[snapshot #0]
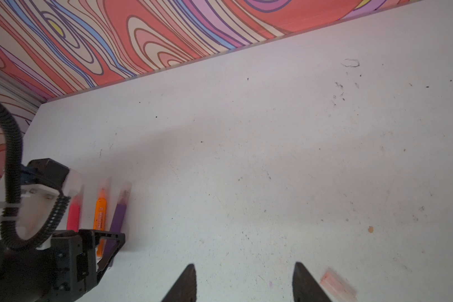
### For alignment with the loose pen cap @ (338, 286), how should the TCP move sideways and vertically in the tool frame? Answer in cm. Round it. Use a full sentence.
Lining the jaws up with the loose pen cap @ (338, 286) requires a translation of 12 cm to the right and 13 cm down.

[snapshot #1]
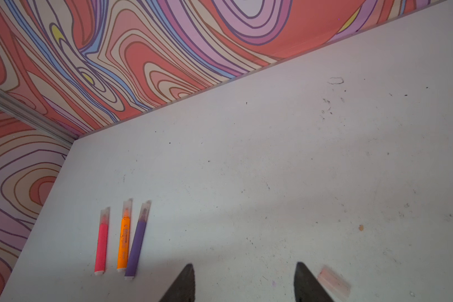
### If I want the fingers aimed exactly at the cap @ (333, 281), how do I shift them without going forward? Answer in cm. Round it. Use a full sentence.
Depth aside, aligning with the cap @ (333, 281) needs a move of 12 cm to the right and 14 cm down.

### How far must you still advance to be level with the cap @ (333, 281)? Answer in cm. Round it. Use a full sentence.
Depth-wise, along the approach, the cap @ (333, 281) lies in front of the fingers by 9 cm.

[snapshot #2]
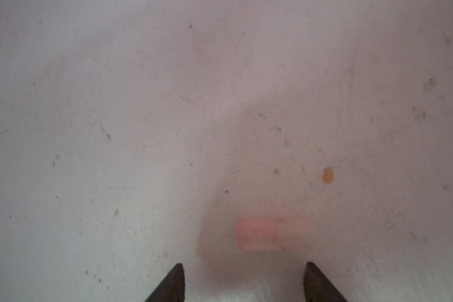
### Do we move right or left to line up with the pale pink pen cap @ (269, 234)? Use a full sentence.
The side of the gripper that the pale pink pen cap @ (269, 234) is on is the right.

